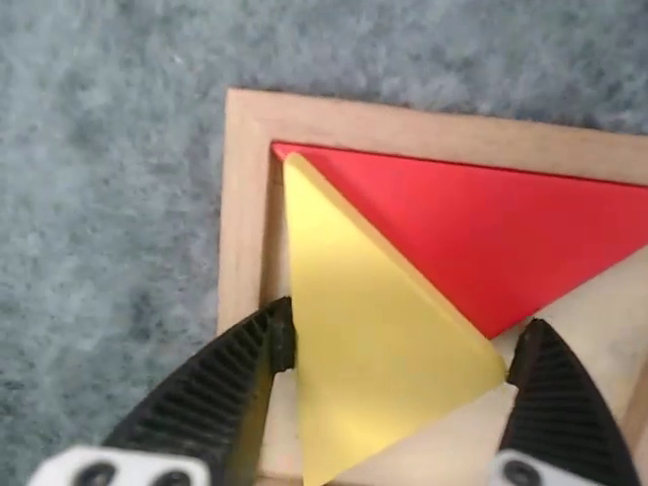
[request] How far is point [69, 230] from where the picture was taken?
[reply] Its depth is about 118 mm.
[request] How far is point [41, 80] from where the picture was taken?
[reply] Its depth is about 104 mm.
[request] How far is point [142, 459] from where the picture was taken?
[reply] Its depth is about 74 mm.
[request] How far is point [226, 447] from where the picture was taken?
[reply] Its depth is about 80 mm.
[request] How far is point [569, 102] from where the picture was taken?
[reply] Its depth is about 101 mm.
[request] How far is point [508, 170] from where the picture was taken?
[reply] Its depth is about 106 mm.
